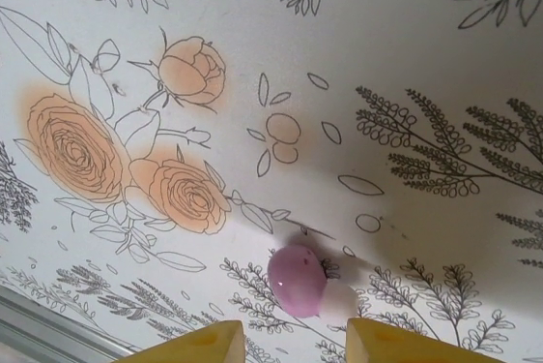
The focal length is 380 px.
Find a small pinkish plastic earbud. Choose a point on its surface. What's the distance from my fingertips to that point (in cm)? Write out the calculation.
Where the fingertips would meet: pixel (295, 336), depth ≈ 9.3 cm
Small pinkish plastic earbud: pixel (303, 291), depth ≈ 10.0 cm
Forward = object depth - fingertip depth = 10.0 - 9.3 = 0.7 cm
Right of the fingertips ≈ 0.2 cm
Down from the fingertips ≈ -0.9 cm
Straight-line distance = √(forward² + right² + down²) = √(0.7² + 0.2² + (-0.9)²) = 1.2 cm
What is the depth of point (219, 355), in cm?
7.1
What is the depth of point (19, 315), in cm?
21.8
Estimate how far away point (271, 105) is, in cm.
8.9
